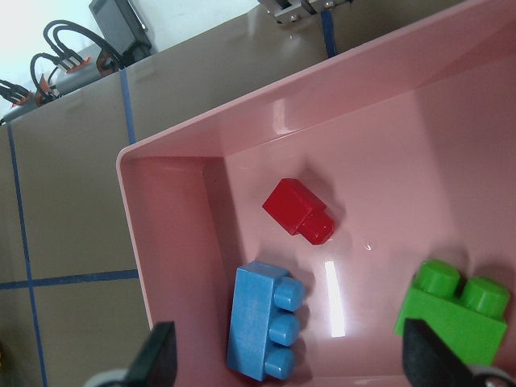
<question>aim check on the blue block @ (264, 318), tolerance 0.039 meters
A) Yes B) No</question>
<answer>B</answer>
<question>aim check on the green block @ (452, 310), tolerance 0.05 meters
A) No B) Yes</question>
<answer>A</answer>
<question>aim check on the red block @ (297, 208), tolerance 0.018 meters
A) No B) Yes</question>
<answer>A</answer>
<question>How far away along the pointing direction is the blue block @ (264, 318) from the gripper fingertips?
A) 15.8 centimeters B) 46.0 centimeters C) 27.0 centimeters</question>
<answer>A</answer>
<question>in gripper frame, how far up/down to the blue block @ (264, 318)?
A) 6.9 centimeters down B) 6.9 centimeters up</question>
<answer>A</answer>
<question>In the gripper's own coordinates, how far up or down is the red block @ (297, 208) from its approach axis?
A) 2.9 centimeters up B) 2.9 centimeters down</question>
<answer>A</answer>
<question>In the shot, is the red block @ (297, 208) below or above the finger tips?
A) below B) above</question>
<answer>B</answer>
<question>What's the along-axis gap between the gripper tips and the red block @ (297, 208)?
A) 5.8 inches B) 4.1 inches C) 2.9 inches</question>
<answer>A</answer>
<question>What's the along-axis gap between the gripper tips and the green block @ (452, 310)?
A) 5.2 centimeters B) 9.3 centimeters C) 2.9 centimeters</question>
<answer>B</answer>
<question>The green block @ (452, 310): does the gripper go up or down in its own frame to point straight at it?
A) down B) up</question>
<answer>A</answer>
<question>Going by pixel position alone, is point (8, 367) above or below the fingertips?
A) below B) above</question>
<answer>A</answer>
